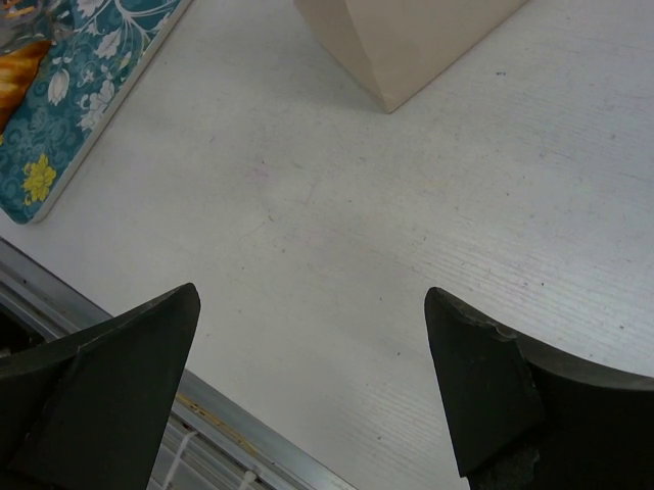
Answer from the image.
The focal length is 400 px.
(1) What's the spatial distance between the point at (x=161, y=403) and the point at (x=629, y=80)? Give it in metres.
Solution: 0.362
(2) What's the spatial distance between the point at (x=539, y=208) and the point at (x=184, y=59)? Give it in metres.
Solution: 0.388
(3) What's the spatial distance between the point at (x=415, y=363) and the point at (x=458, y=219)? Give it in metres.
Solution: 0.114
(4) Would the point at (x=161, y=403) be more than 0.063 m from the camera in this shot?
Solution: yes
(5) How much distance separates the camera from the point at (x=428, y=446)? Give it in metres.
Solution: 0.285
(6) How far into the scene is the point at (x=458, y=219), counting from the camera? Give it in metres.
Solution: 0.309
